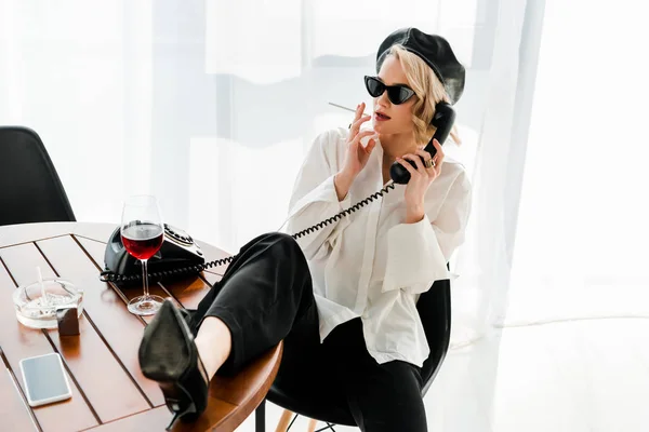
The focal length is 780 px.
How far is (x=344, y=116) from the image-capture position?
9.58 feet

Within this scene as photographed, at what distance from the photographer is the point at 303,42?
2795 mm

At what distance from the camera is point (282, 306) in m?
1.54

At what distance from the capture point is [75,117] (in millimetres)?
2930

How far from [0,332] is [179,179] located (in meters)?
1.75

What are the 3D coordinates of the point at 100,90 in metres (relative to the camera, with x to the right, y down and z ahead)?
(-0.83, -0.47, 2.90)

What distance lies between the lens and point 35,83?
113 inches

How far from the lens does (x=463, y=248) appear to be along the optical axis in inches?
114

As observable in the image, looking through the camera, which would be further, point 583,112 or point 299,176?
point 583,112

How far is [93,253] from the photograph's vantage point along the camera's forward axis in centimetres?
167

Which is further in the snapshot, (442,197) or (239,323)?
(442,197)

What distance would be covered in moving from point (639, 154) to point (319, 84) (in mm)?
1202

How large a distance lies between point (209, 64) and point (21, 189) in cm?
95

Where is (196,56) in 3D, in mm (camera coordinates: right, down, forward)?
(-471, -586, 2875)

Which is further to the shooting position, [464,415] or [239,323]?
[464,415]

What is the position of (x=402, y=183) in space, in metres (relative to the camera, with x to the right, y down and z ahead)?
(0.18, -0.08, 1.80)

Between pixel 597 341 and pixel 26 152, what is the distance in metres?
2.13

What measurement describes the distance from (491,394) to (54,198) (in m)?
1.54

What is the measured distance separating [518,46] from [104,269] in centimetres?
165

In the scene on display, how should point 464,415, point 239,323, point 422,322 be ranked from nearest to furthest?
point 239,323
point 422,322
point 464,415

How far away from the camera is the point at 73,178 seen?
302 cm

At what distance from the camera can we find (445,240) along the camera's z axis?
190 centimetres

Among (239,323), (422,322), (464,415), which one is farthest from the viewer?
(464,415)
